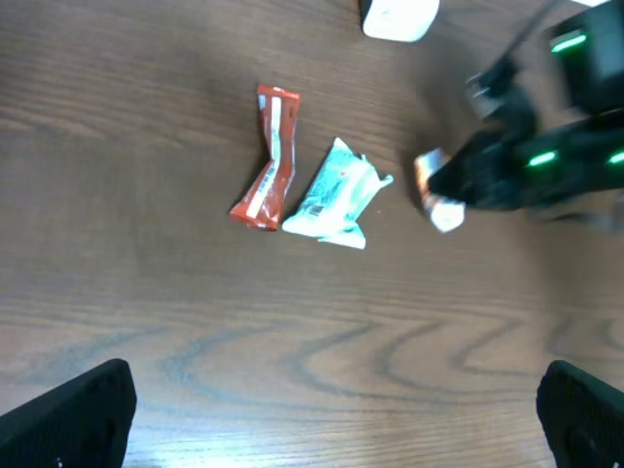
Question: Which way must you shift to be aligned with the crinkled packet located at <349, 183>: left or right? Use a full sentence.
Answer: With the gripper as reference, the crinkled packet located at <349, 183> sits to the right.

Question: How far across, left or right, is the orange packet located at <259, 208> from the jaws in millimetres? Use a full sentence.
Answer: The TCP must translate sideways to align with the orange packet located at <259, 208>, by 79 mm left.

